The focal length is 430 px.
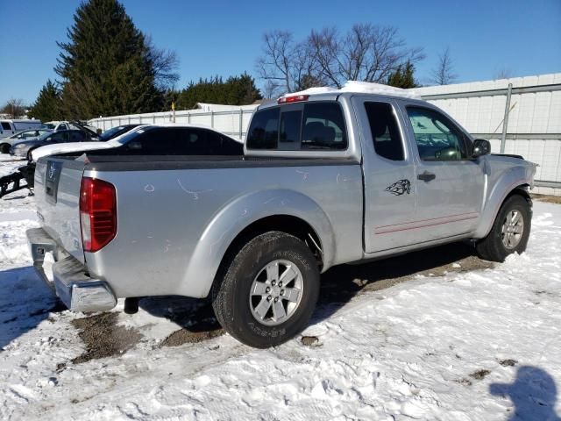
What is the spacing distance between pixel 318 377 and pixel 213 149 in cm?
814

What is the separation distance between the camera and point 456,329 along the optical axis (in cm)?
353

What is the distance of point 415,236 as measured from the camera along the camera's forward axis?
13.5 feet

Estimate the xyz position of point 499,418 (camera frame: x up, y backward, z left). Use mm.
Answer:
(-1190, -2447, -1250)

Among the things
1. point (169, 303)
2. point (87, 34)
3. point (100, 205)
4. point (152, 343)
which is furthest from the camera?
point (87, 34)

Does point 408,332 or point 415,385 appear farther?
point 408,332

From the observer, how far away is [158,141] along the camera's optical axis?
10172 millimetres

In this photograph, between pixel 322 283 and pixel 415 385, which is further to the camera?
pixel 322 283

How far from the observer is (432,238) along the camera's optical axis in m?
4.32

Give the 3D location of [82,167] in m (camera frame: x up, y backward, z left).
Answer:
(0.26, -2.58, 1.19)

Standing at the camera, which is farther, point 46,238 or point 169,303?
point 169,303

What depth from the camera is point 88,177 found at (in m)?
2.50

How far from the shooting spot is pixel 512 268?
5.12 meters

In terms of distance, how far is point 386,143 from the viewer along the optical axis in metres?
3.90

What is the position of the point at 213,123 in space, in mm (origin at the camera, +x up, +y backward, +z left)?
(4470, -21938, 3437)

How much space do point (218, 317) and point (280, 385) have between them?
2.16ft

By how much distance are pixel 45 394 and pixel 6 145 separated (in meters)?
28.5

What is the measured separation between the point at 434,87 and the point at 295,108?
33.5 ft

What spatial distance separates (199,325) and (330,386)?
4.48ft

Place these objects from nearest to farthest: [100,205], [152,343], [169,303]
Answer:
[100,205]
[152,343]
[169,303]

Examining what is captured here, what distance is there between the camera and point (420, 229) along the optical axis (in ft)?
13.6

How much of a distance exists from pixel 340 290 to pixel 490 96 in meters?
9.71

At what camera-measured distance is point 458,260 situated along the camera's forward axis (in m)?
5.60
